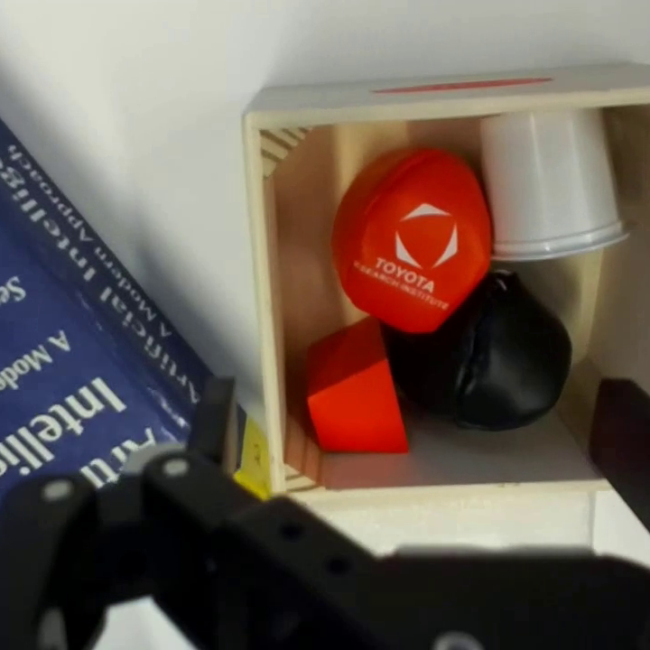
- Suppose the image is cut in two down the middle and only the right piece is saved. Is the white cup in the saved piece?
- yes
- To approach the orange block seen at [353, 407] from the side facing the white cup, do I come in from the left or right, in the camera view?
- right
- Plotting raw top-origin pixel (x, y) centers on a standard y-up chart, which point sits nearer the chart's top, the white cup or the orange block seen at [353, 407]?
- the orange block
